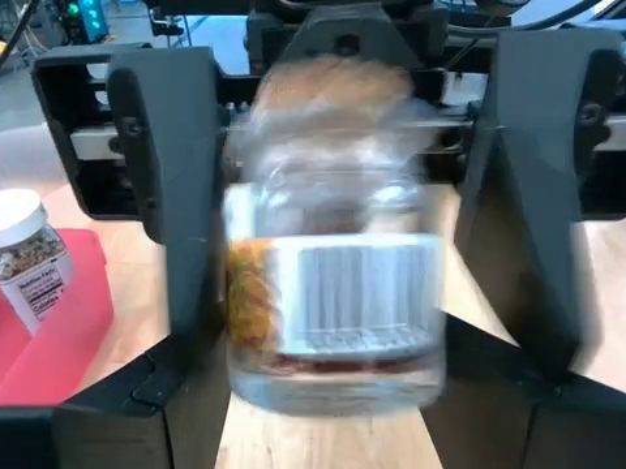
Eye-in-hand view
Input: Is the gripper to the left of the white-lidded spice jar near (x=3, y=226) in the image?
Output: nope
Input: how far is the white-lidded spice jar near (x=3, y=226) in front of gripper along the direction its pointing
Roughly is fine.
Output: 0.12 meters
